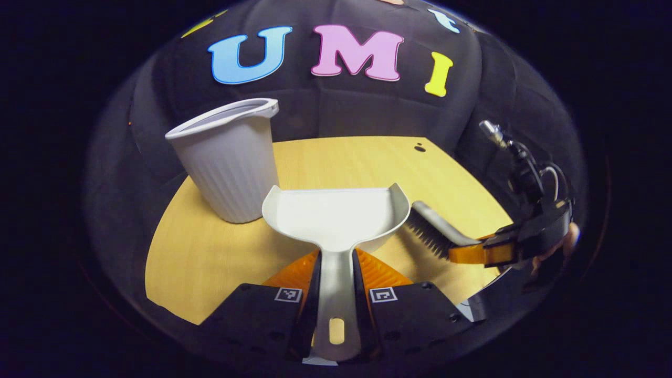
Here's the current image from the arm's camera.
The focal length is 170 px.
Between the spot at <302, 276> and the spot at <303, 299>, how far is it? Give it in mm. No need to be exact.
As the crow flies, the spot at <303, 299> to the spot at <302, 276> is 26mm.
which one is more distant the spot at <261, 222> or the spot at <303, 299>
Out of the spot at <261, 222> and the spot at <303, 299>, the one further from the camera is the spot at <261, 222>.
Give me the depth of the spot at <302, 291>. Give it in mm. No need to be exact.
The camera sees the spot at <302, 291> at a depth of 72mm.
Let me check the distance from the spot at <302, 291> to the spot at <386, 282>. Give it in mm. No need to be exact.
Between the spot at <302, 291> and the spot at <386, 282>, the distance is 51mm.
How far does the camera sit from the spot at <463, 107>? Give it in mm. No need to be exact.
The distance from the camera to the spot at <463, 107> is 524mm.
